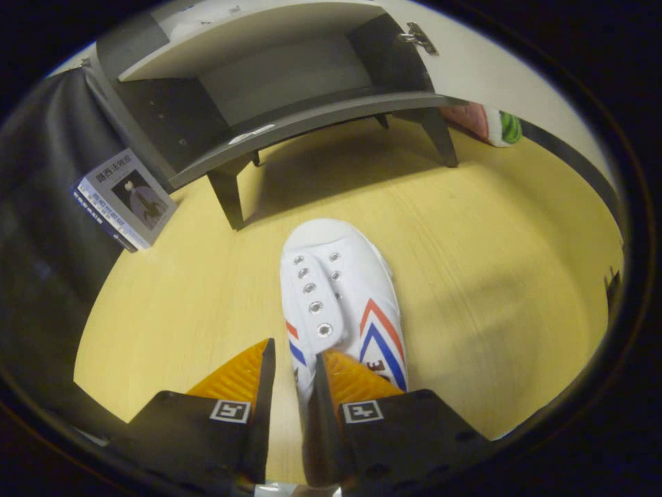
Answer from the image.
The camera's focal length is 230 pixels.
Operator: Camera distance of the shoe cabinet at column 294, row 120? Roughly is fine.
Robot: 200 mm
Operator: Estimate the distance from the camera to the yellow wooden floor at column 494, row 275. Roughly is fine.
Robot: 169 mm
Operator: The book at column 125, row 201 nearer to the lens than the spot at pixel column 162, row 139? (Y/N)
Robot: N
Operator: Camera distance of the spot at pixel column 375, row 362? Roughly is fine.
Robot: 117 mm
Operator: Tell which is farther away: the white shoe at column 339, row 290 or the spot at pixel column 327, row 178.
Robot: the spot at pixel column 327, row 178
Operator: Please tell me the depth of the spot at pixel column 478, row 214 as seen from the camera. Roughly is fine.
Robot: 219 mm
